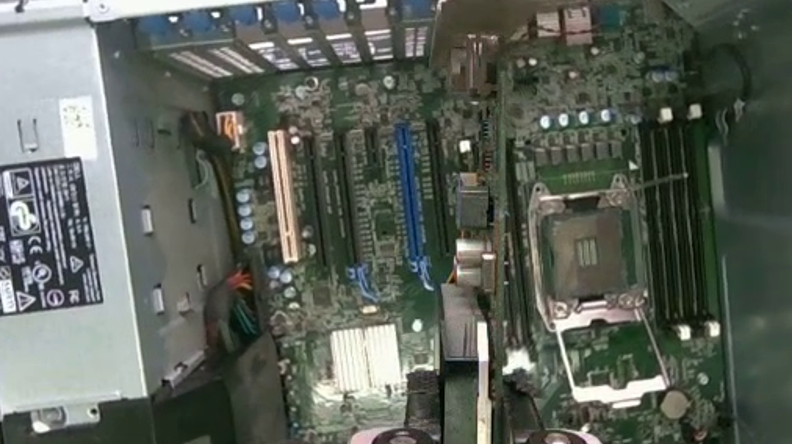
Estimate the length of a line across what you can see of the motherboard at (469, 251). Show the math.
Real span ≈ 31.0 cm
Edge pixels: (257, 288), (709, 211)
Apparent span = √((709 − 257)² + (288 − 211)²) = 459 px
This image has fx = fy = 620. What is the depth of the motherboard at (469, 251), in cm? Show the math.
Depth = focal length × real span / apparent span = 620 × 31.0 / 459 = 41.9 cm
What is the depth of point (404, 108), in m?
0.412
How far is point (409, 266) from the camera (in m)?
0.414
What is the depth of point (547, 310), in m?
0.419
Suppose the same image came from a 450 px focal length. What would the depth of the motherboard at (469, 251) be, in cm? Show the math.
Depth = focal length × real span / apparent span = 450 × 31.0 / 459 = 30.4 cm
